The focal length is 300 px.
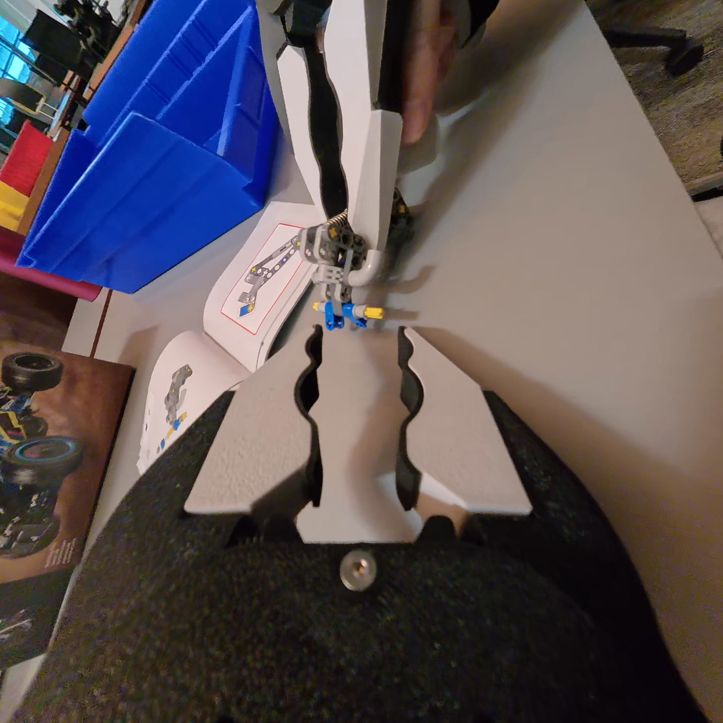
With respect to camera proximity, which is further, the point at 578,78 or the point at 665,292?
the point at 578,78

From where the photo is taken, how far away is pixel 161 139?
8.05 inches

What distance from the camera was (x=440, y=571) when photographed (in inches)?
1.96

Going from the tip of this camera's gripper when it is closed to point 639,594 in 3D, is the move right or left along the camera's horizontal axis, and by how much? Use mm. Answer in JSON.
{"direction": "right", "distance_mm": 46}

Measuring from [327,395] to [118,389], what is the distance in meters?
0.272

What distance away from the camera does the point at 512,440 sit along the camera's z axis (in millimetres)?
79

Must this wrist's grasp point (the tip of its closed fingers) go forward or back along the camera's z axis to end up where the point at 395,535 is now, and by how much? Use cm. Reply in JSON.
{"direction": "back", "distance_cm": 2.0}

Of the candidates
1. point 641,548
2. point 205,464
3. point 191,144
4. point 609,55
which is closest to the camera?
point 205,464

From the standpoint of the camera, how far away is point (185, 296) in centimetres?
31.6

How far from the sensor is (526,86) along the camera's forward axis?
0.159 m

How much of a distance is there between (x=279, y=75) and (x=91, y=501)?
378 mm

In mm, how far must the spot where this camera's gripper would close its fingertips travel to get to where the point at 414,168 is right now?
85

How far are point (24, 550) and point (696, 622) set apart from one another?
416 mm

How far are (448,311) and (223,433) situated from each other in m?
0.113

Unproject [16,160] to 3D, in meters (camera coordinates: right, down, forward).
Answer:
(-1.609, -0.936, 1.413)

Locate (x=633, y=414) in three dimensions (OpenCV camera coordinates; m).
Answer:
(0.091, 0.017, 0.101)

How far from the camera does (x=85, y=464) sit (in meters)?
0.288

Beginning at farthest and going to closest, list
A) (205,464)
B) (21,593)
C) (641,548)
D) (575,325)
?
(21,593) > (575,325) > (641,548) > (205,464)

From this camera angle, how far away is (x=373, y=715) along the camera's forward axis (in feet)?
0.121

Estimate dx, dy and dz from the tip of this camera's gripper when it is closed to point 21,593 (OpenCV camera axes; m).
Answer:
(-0.280, 0.205, 0.097)

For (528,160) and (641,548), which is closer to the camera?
(641,548)

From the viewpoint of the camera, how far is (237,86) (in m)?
0.251

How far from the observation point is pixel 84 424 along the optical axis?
11.41 inches

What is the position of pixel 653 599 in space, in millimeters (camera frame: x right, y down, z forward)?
(84, 69, 88)

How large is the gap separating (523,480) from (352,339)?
123 millimetres

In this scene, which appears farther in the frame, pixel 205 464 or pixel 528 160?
pixel 528 160

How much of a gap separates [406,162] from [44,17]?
4.272 metres
